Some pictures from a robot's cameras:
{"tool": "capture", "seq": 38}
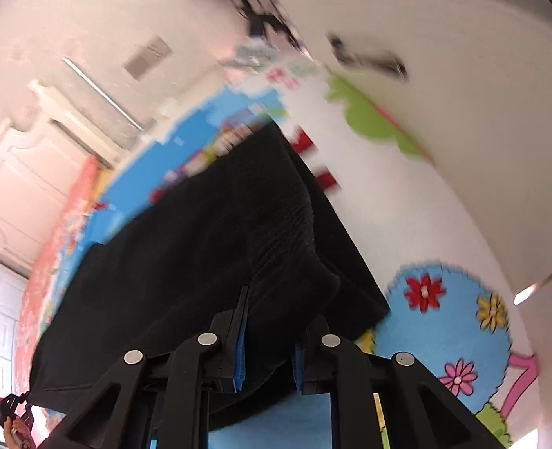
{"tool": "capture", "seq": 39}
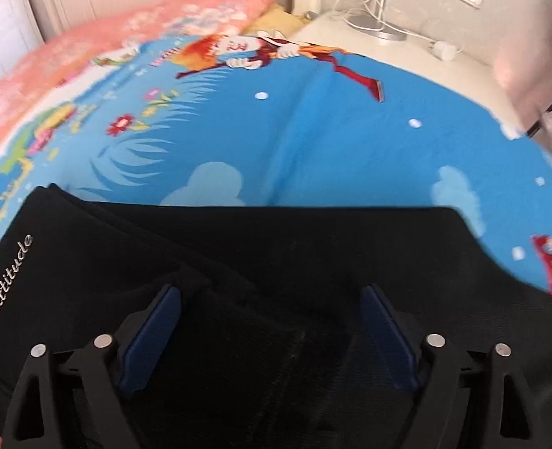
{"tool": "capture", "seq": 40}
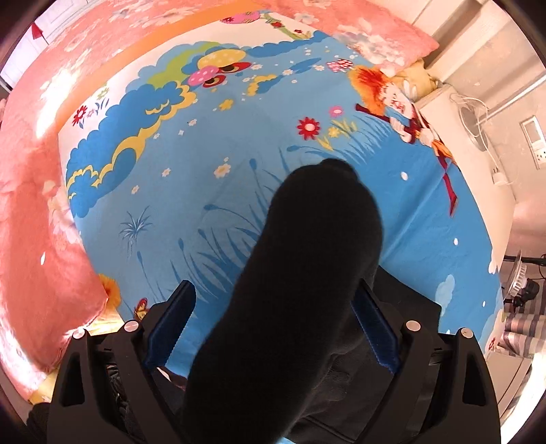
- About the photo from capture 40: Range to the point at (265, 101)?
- around 26 centimeters
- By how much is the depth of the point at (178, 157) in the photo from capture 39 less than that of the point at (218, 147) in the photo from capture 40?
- 4 centimeters
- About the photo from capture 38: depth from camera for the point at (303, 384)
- around 6 centimeters
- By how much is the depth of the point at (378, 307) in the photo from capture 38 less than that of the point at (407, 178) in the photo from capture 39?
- 6 centimeters
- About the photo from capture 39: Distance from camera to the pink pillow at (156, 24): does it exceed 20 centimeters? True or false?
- true
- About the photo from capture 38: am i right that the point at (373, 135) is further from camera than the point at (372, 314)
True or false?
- true
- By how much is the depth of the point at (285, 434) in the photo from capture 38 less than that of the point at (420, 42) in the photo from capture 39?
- 32 centimeters
